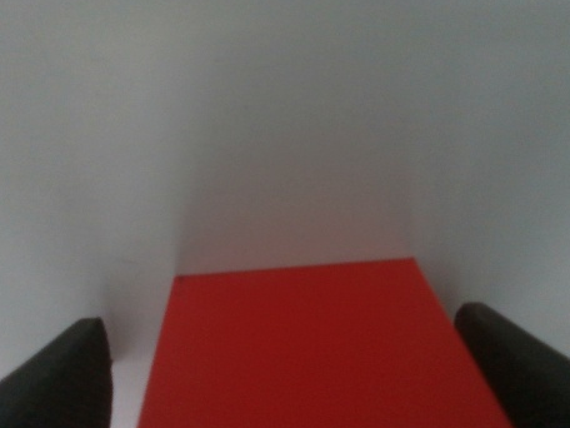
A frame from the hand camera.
- the red cube at (314, 353) depth estimate: 3.6 in.
- depth to point (255, 232): 4.5 in.
- distance between point (429, 368) and the red cube at (314, 353): 0.7 in.
- point (429, 368) distance from viewpoint: 3.4 in.
